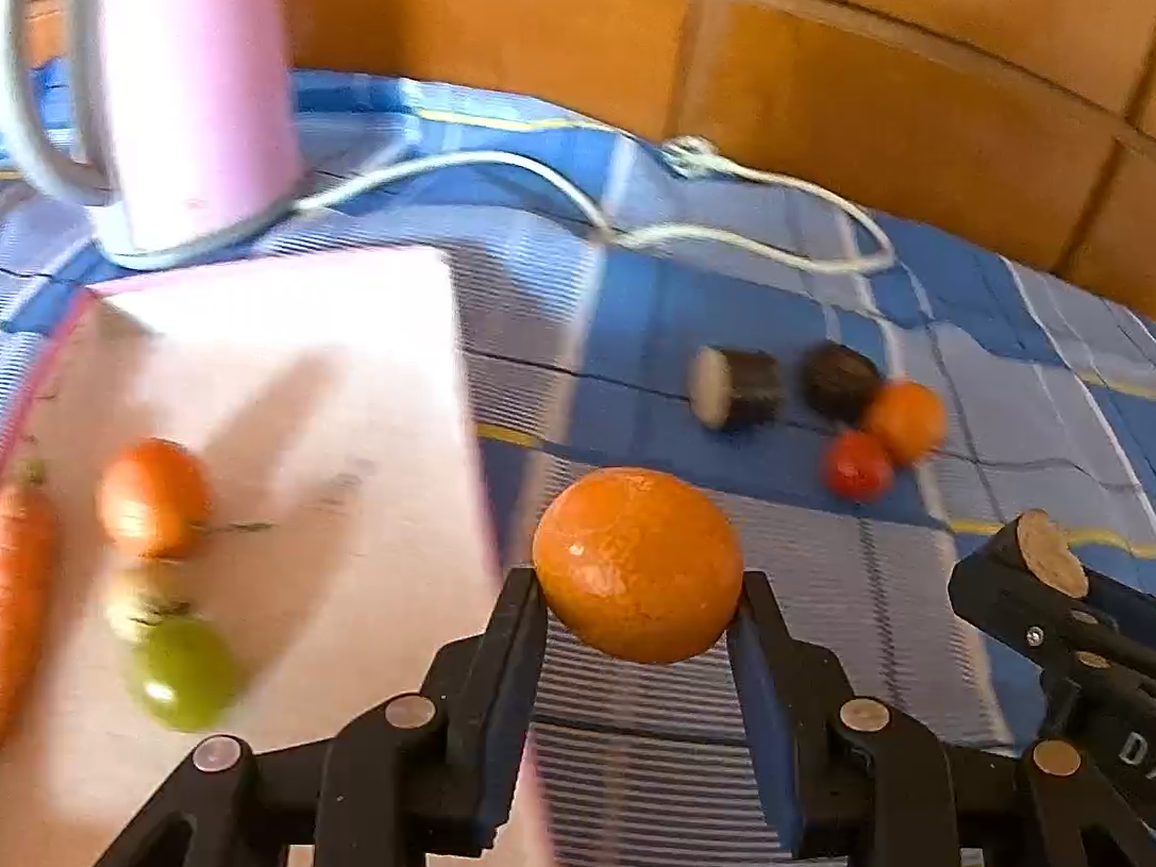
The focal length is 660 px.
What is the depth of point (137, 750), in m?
0.127
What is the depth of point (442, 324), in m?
0.241
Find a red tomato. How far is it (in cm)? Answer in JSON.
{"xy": [854, 464], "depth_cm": 25.1}
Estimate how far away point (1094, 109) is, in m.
0.405
